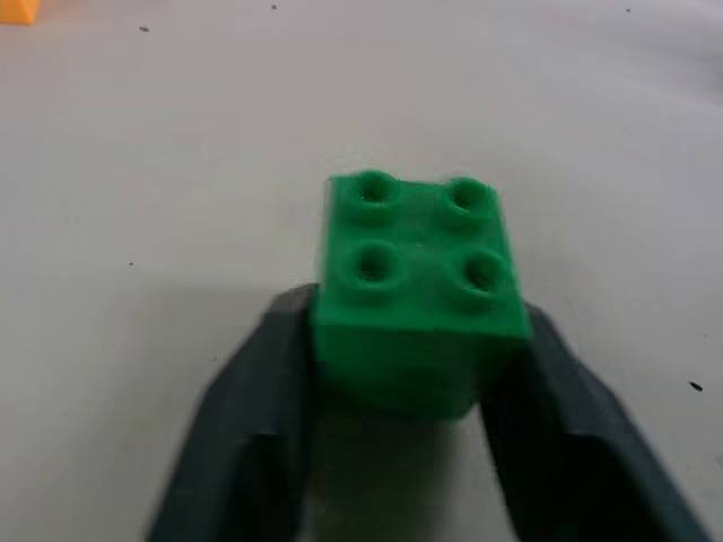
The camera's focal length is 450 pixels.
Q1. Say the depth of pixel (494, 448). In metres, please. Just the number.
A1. 0.080

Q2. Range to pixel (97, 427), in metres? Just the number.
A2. 0.087

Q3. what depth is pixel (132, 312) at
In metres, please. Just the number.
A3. 0.106

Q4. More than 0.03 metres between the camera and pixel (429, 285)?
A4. yes

